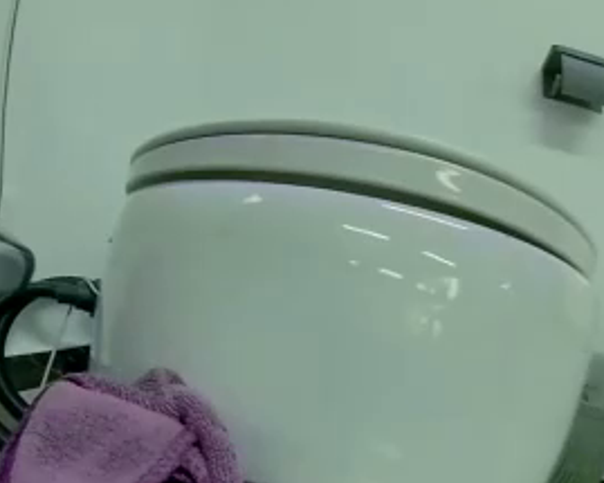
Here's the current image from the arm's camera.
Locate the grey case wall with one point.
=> I can't tell, because I don't see any grey case wall.
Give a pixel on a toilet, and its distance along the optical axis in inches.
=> 369,326, 4.7 inches
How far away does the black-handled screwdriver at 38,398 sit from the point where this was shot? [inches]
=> I don't see a black-handled screwdriver.
